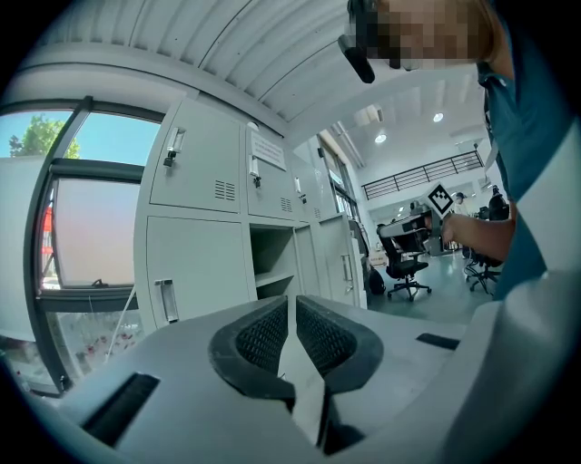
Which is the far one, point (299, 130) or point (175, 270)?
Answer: Point (299, 130) is deeper.
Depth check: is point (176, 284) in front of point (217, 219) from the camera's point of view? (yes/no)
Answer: yes
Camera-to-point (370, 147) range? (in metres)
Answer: The depth is 5.34 m.
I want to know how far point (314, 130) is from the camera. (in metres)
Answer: Point (314, 130) sits about 1.61 m away.
